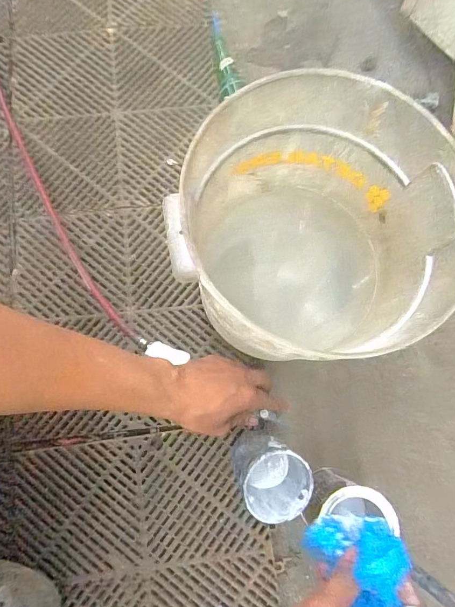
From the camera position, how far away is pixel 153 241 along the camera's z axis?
680 mm

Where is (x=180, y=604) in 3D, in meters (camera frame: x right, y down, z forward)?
(-0.073, 0.462, 0.543)

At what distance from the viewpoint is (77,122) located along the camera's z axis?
2.398 ft

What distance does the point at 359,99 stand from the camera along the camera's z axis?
0.437 metres

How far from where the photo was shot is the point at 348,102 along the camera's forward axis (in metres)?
0.444

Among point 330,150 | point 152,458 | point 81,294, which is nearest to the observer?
point 330,150

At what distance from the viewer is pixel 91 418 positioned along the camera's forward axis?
0.608m

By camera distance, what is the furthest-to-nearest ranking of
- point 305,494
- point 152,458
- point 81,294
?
point 81,294 > point 152,458 > point 305,494

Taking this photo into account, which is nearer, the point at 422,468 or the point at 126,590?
the point at 126,590

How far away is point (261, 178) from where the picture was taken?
57.1 cm

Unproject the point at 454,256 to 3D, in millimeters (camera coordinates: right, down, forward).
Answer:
(252, -51, 407)

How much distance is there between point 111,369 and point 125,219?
1.387ft

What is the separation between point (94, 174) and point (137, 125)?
0.128 m

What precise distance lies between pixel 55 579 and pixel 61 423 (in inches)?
9.08

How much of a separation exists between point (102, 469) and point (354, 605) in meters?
0.434

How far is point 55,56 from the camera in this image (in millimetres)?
772

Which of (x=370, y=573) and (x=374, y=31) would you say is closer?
(x=370, y=573)

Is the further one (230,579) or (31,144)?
(31,144)

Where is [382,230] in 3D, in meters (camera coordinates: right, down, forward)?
(0.230, -0.106, 0.547)

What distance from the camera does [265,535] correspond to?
1.854ft

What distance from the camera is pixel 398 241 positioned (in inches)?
20.29

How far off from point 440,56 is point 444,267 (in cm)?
56.9

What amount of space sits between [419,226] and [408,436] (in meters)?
0.362
